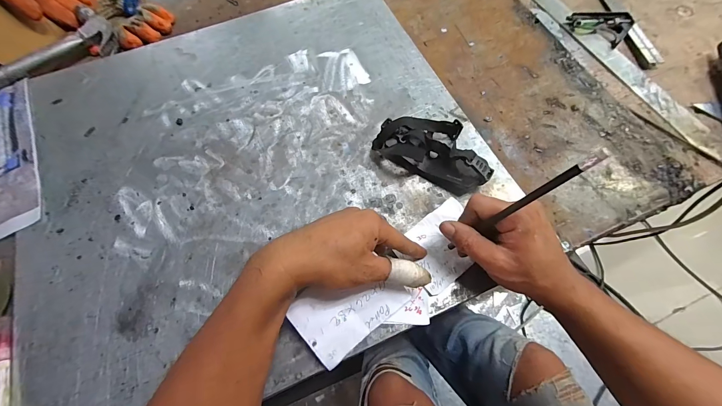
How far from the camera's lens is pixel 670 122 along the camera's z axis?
0.421 meters

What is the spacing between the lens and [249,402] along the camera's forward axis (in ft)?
0.787

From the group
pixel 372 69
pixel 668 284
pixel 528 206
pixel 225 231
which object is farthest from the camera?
pixel 668 284

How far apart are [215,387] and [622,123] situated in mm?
546

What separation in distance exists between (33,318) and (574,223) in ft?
2.012

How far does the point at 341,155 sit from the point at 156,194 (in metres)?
0.237

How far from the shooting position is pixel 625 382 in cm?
26.4

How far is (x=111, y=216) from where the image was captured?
375 mm

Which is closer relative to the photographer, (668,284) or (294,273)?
(294,273)

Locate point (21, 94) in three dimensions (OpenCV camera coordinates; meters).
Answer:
(-0.514, -0.165, 0.463)

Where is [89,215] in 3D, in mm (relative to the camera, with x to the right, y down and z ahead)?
(-336, 16, 378)

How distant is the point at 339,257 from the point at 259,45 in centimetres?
40.5

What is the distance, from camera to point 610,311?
0.264m

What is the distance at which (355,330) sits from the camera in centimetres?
30.0

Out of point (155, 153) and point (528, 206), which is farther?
point (155, 153)

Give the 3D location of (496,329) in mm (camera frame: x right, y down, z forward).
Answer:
(236, 221, 535)

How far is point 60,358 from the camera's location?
313mm

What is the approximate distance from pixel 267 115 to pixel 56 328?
0.339m

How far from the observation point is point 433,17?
51.2cm

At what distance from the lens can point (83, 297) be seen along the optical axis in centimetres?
33.8

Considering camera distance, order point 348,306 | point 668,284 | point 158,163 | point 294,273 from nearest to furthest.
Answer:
point 294,273 → point 348,306 → point 158,163 → point 668,284

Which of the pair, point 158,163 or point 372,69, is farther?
point 372,69

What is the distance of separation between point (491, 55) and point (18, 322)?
68.9 cm
